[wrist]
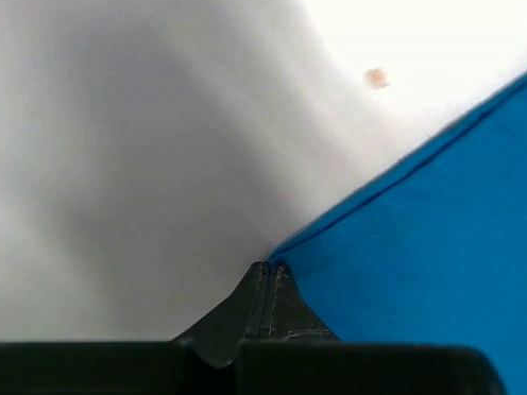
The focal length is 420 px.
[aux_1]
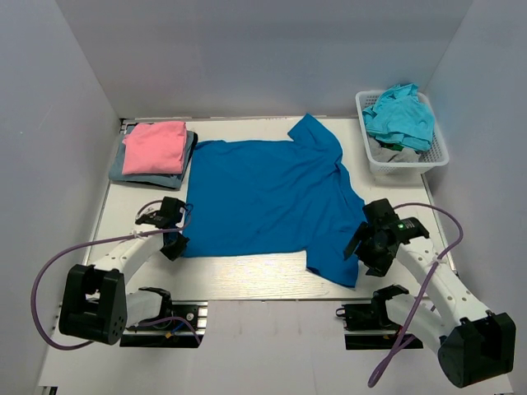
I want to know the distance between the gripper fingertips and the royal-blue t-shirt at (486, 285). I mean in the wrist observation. Approx. 0.080 m.
